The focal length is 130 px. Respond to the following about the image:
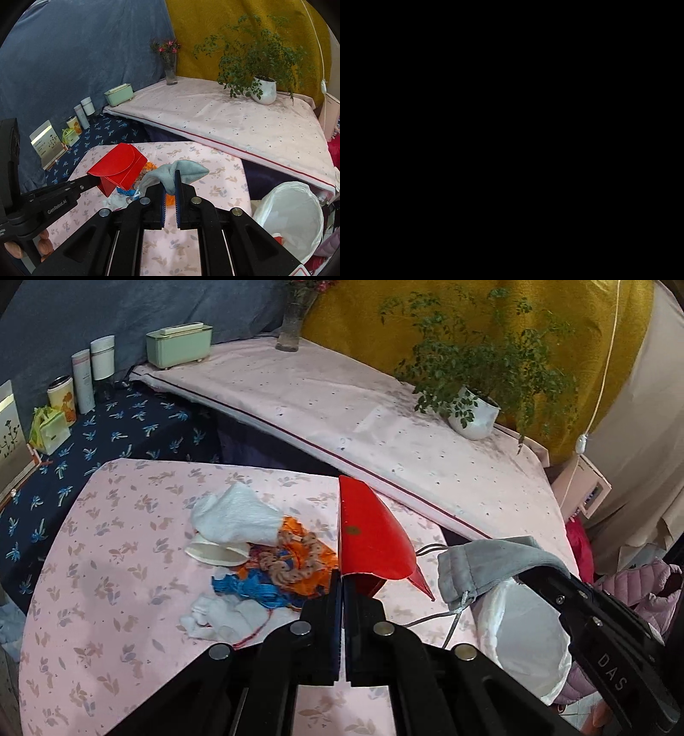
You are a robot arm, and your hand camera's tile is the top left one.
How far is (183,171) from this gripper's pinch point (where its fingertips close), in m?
0.017

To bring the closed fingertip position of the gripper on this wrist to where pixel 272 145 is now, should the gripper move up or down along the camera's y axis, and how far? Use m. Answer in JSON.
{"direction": "up", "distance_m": 0.028}

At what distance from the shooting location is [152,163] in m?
0.374

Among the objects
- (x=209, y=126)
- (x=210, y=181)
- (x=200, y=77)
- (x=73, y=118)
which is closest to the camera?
(x=210, y=181)

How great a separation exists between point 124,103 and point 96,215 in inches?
35.62

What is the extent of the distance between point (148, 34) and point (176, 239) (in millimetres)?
1283

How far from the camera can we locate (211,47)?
16.84 inches

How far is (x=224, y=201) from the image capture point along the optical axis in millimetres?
283

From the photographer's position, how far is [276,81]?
0.467 m

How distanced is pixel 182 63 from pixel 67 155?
3.753ft

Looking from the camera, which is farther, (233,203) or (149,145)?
(149,145)

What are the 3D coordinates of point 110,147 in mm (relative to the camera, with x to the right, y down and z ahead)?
(-276, 20, 565)

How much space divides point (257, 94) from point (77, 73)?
112.6 cm

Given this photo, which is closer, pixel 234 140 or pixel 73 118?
pixel 234 140

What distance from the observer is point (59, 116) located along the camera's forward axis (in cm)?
67.6

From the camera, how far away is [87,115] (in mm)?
838

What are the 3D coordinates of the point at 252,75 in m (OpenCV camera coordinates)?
(0.450, -0.370, 0.551)

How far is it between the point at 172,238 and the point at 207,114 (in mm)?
486

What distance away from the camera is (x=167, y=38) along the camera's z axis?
837mm

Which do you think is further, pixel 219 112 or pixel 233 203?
pixel 219 112

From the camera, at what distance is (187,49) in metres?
0.875

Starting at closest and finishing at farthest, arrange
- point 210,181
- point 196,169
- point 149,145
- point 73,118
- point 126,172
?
1. point 196,169
2. point 126,172
3. point 210,181
4. point 149,145
5. point 73,118

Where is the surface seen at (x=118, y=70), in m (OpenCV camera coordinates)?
(-0.413, -0.574, 0.868)

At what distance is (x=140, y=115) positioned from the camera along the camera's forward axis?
649 mm

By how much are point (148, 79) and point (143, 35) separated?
435mm

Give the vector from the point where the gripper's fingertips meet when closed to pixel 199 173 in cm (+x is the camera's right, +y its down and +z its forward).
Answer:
(3.1, -0.2, 1.5)

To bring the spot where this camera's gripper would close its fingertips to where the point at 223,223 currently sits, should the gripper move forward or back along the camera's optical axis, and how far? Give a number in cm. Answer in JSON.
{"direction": "back", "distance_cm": 6.4}
